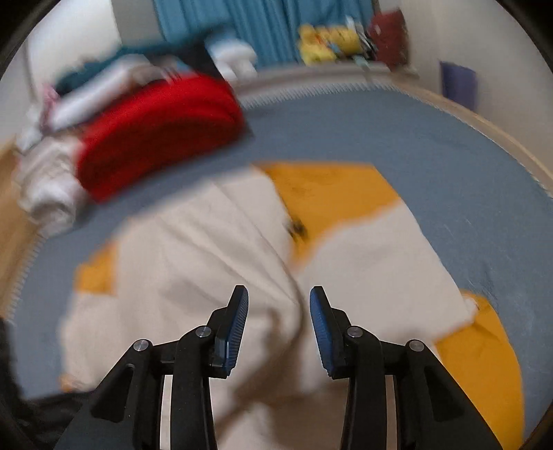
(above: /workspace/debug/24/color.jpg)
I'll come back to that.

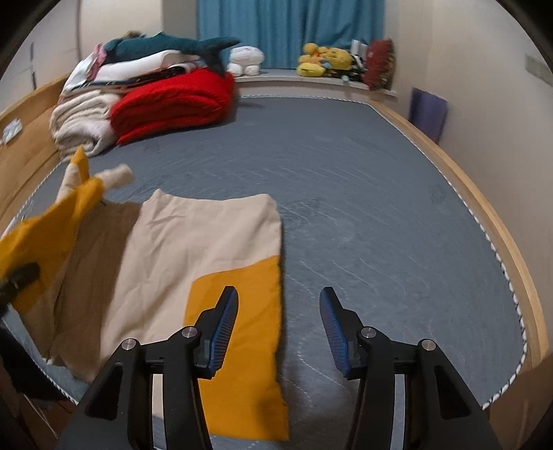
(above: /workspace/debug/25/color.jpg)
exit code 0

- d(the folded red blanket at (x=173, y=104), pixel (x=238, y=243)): 0.73 meters.
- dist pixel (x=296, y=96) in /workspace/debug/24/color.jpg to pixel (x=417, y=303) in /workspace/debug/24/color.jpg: 1.03 meters.
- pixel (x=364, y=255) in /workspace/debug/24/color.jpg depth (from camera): 0.23 meters.
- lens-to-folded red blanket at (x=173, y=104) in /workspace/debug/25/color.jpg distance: 0.69 meters.
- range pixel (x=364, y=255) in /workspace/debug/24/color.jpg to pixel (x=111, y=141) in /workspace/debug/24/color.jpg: 0.62 meters.
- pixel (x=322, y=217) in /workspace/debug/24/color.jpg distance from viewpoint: 0.30 meters.
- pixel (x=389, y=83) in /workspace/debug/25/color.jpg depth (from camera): 0.97 meters.
